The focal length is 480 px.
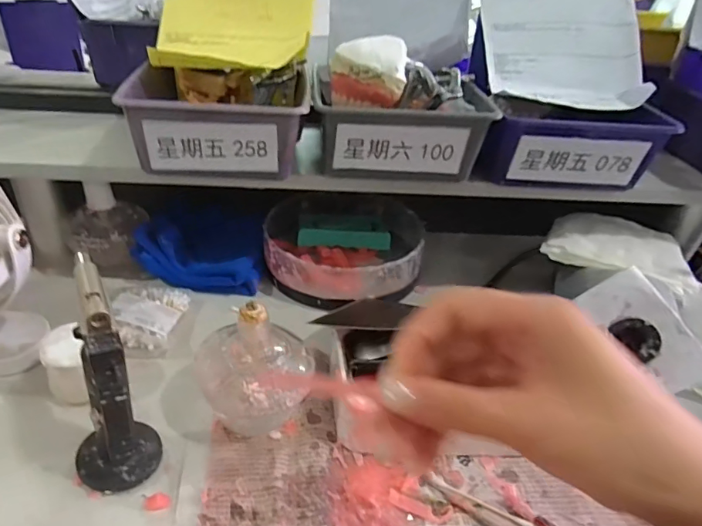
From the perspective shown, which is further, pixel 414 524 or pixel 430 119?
pixel 430 119

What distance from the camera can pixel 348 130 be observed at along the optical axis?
0.431 m

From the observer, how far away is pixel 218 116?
0.404m

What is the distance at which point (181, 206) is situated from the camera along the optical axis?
0.562 m

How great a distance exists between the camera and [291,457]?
34.7cm

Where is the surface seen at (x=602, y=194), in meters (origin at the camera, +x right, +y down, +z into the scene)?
(0.242, -0.063, 0.520)

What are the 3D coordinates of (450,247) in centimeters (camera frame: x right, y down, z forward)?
(12.9, -1.8, 68.6)

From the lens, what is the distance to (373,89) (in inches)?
17.48

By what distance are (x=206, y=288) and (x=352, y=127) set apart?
0.733 feet

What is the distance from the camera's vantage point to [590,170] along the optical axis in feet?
1.583

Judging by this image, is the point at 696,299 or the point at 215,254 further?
the point at 215,254

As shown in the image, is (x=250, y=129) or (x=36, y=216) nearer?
(x=250, y=129)

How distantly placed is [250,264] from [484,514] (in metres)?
0.334

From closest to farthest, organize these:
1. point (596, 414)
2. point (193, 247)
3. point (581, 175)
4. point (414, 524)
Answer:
point (596, 414)
point (414, 524)
point (581, 175)
point (193, 247)

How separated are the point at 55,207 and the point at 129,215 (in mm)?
86

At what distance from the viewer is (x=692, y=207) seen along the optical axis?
2.002 feet

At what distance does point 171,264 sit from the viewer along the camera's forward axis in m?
0.499

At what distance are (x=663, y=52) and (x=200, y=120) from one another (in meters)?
0.562

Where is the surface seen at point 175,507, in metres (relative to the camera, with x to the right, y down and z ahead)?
(-0.123, 0.170, 0.301)

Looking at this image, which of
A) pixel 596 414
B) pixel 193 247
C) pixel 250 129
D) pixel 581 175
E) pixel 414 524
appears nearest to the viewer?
pixel 596 414

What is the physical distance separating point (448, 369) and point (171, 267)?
367 millimetres

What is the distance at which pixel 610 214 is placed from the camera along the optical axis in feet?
2.006

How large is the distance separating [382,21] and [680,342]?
431 mm
